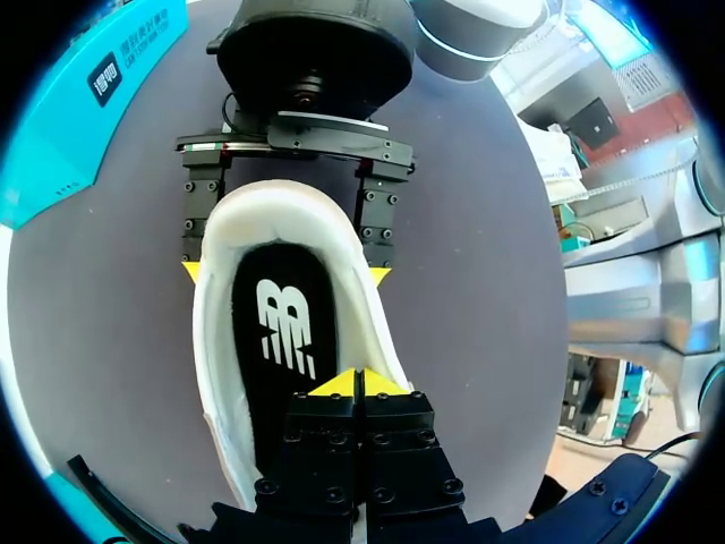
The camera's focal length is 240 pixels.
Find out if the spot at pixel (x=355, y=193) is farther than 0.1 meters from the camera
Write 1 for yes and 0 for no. 1
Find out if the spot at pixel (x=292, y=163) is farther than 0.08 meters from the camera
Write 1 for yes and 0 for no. 1
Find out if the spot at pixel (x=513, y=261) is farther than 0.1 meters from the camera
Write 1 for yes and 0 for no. 1
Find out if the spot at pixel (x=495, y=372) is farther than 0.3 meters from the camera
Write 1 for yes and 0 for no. 0
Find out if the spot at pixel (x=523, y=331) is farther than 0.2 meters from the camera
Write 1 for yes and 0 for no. 1
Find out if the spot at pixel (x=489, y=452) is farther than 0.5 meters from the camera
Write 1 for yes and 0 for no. 0
